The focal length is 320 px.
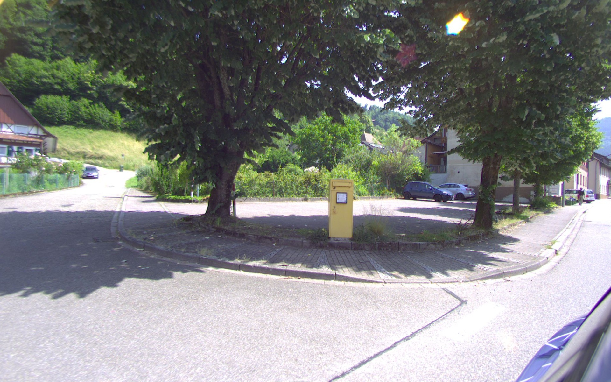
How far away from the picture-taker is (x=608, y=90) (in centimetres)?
891

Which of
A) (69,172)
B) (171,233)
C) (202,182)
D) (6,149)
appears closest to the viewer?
(171,233)

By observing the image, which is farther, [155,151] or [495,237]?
[495,237]

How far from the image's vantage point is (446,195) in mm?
24061

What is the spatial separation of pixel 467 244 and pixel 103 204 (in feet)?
45.4

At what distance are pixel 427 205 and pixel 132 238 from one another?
17.1 metres

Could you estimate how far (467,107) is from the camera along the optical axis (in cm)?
887

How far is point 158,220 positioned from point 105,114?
7421 centimetres

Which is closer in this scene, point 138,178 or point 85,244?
point 85,244

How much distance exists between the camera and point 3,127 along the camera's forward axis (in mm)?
34698

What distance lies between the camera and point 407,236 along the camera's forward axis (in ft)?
23.8

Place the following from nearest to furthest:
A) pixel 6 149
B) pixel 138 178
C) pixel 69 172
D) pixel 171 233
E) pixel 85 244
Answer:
pixel 85 244 < pixel 171 233 < pixel 69 172 < pixel 138 178 < pixel 6 149

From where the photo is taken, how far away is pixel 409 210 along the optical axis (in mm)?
15493

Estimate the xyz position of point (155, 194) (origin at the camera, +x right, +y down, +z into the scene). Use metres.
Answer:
(-8.42, 0.42, 18.24)

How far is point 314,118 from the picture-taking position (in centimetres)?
797

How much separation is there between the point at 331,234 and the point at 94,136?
7490 centimetres

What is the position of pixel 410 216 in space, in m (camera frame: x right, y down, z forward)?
(4.30, 1.11, 12.43)

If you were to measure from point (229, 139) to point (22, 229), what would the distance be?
5817mm

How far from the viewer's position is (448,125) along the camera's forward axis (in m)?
12.5

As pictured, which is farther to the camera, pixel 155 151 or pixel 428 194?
pixel 428 194

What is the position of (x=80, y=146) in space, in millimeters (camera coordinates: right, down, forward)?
(-41848, -7445, 59767)

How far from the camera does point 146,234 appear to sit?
7170 mm

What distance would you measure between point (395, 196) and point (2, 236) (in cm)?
2433
